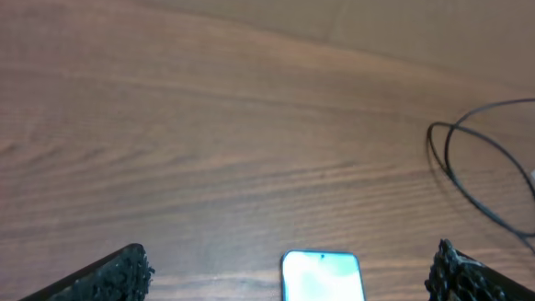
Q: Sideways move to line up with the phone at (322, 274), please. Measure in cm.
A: right by 2.5 centimeters
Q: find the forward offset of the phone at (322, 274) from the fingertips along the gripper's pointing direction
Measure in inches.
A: 4.8 inches
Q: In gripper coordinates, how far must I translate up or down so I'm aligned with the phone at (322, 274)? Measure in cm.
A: down by 13.9 centimeters
